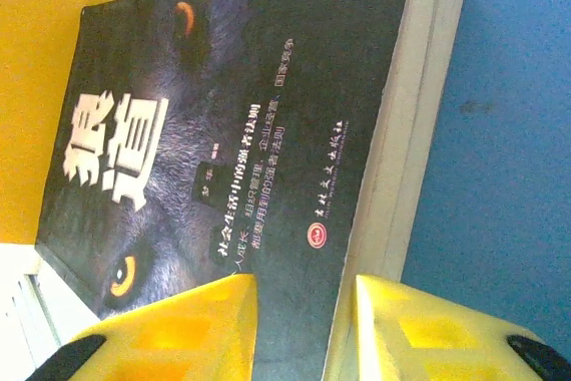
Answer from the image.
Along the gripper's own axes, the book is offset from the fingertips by 1.8 centimetres to the left, 2.7 centimetres up and 4.6 centimetres forward.
